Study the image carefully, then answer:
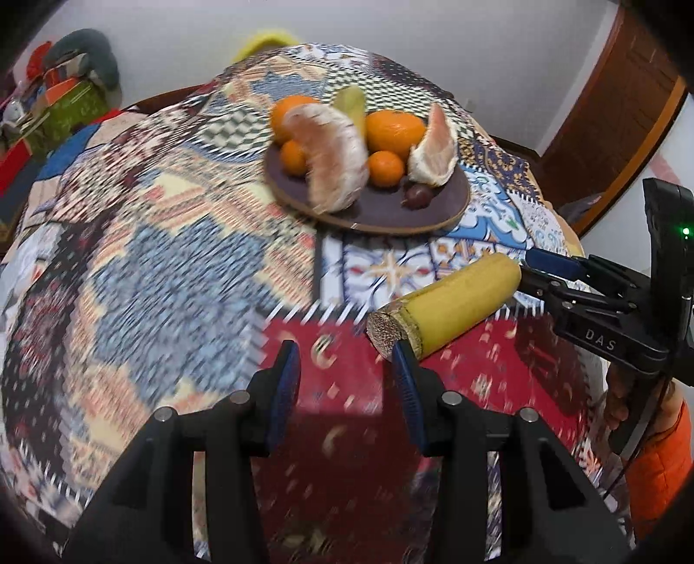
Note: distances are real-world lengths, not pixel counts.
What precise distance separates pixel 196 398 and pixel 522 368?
0.646 feet

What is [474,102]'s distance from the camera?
1.332 m

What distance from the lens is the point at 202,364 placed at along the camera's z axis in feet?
0.390

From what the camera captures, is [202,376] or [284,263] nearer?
[202,376]

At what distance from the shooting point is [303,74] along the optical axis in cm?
38.5

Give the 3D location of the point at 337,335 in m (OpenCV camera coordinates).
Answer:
(-0.006, 0.031, 0.148)

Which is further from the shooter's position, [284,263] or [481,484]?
[284,263]

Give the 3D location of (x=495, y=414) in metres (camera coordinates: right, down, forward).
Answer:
(0.047, 0.043, 0.068)

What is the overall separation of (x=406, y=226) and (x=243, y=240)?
0.114 meters

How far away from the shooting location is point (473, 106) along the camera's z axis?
1368 mm

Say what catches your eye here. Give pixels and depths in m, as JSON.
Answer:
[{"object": "dark plate", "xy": [438, 213], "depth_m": 0.204}, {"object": "round table", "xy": [143, 269], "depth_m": 0.137}]

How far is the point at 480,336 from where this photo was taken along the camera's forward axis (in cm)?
15.8

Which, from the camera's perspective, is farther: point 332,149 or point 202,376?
point 332,149

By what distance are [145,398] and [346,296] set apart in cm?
13.4

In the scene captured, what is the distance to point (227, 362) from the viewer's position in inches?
4.94

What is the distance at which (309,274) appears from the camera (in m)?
0.170

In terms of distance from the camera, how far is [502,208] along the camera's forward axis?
239mm

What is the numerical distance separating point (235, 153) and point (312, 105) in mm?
104
